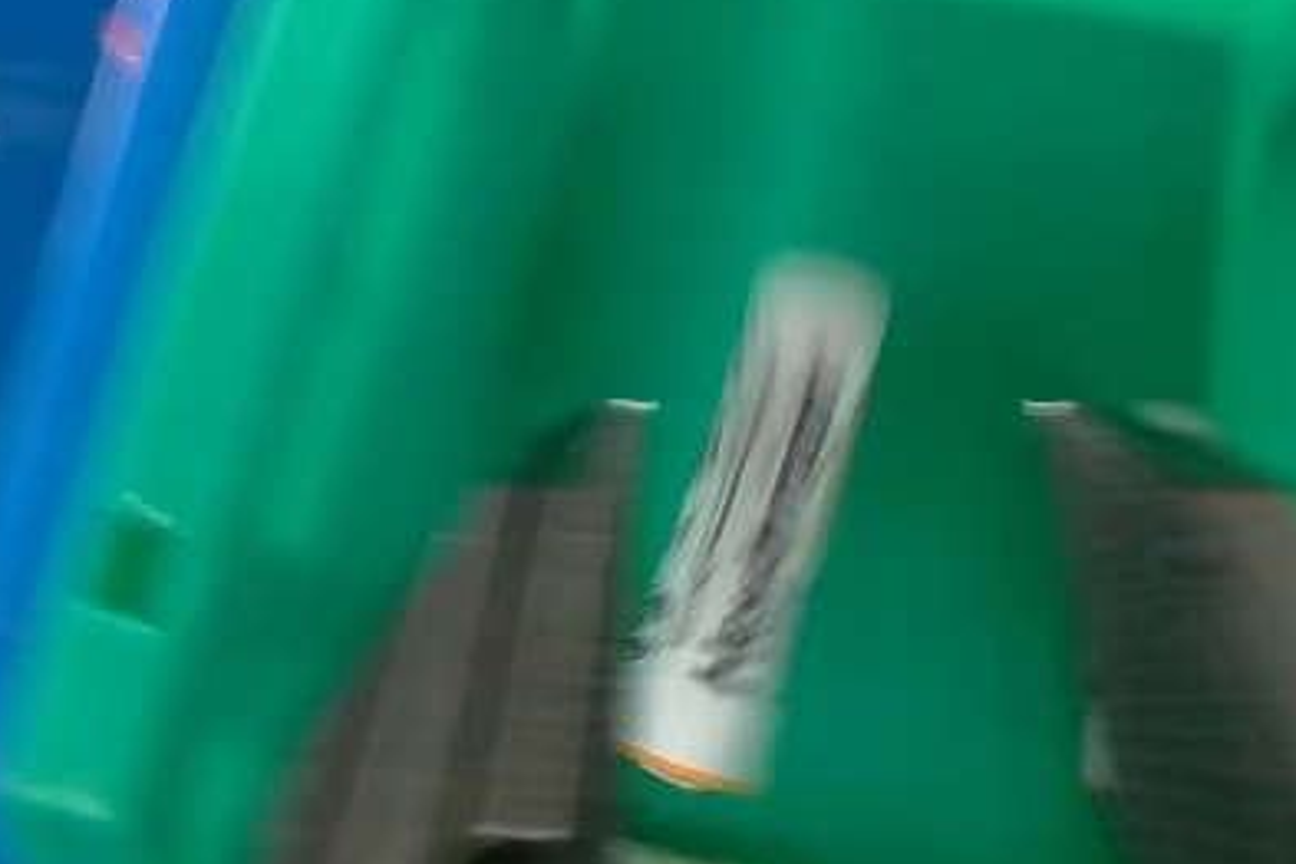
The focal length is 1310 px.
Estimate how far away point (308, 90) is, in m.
0.120
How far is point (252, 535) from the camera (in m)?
0.116
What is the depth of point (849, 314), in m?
0.204
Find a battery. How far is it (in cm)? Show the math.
Location: (756, 512)
Endpoints: (683, 502), (826, 541)
Size in pixels = √((826 - 683)² + (541 - 502)²) = 148 px
Physical size ≈ 2.1 cm
Depth = focal length × physical size / size in pixels = 1310 × 2.1 / 148 = 18.6 cm
